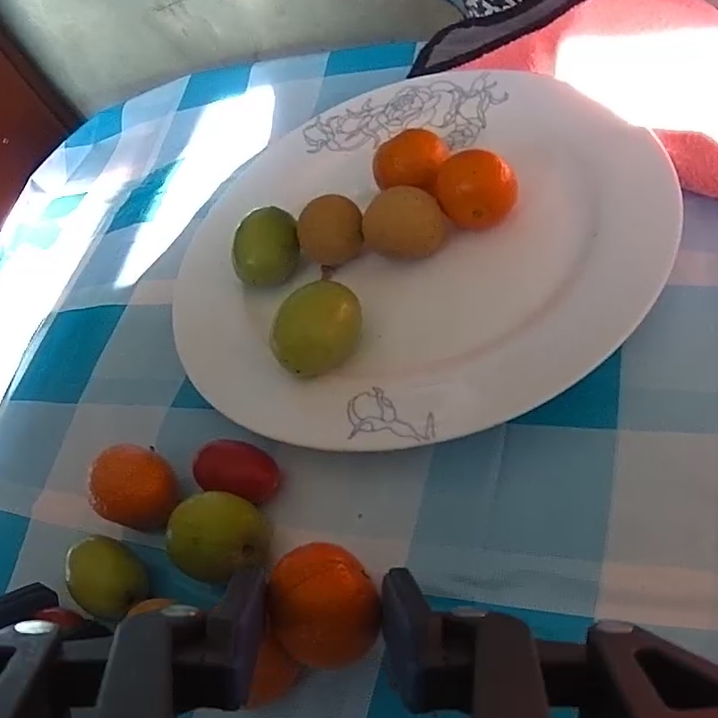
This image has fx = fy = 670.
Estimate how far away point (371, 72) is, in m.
0.342
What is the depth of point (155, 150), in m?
0.396
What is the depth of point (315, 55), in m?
0.369
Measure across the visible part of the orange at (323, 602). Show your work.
Physical size ≈ 2.8 cm
Opposite edges: (323, 542), (323, 669)
Apparent size = 669 - 542 = 127 px
